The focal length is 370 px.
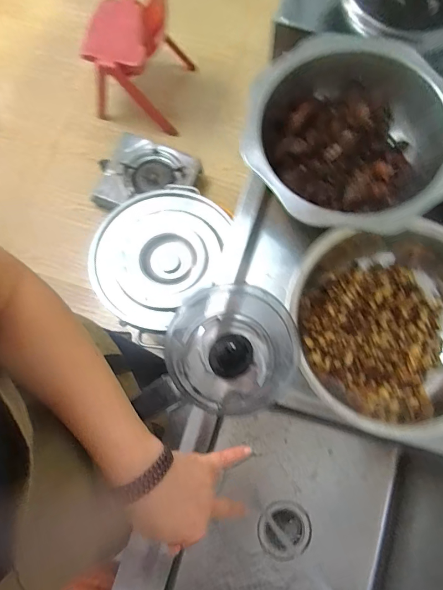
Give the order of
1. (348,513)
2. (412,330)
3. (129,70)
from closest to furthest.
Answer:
1. (412,330)
2. (348,513)
3. (129,70)

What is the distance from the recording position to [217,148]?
1614 mm

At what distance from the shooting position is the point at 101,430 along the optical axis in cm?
31.3

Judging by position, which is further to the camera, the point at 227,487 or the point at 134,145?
the point at 134,145

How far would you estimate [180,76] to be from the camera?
1.793 meters

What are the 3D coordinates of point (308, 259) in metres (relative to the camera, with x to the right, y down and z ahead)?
(0.130, -0.051, 0.549)

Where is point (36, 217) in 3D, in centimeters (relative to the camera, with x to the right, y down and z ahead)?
(-77.8, -31.7, 164.6)

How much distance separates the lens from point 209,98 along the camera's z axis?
1823 mm

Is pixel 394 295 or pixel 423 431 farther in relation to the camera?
pixel 394 295

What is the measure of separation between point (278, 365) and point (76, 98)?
5.572 feet

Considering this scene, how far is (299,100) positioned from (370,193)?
0.199m

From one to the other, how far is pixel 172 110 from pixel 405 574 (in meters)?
1.938

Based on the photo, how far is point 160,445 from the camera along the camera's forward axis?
1.069 feet

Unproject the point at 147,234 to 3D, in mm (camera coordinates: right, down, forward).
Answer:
(-209, -168, 1096)

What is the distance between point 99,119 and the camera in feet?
5.679

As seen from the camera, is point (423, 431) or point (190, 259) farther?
point (190, 259)

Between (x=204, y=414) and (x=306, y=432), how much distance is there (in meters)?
0.330

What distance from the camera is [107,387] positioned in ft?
1.075

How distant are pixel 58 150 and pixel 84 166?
17.3cm

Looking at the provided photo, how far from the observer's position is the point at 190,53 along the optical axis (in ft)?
5.955

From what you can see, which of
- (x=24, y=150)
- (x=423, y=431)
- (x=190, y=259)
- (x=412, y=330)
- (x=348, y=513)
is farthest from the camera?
(x=24, y=150)

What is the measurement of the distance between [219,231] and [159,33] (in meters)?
0.822

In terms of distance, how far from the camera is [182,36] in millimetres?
1817
